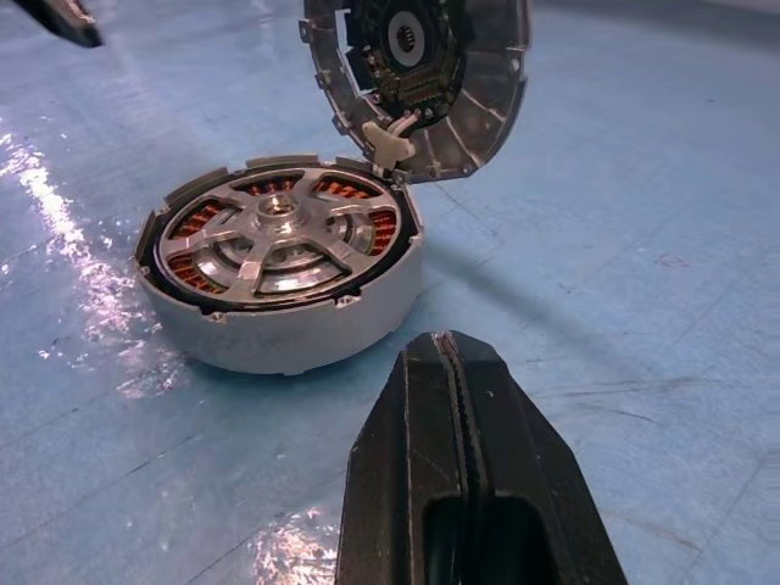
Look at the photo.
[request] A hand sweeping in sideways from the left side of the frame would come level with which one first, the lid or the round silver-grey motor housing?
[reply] The round silver-grey motor housing.
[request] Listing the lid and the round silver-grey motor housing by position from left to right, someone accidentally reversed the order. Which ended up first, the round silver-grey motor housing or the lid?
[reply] The lid.
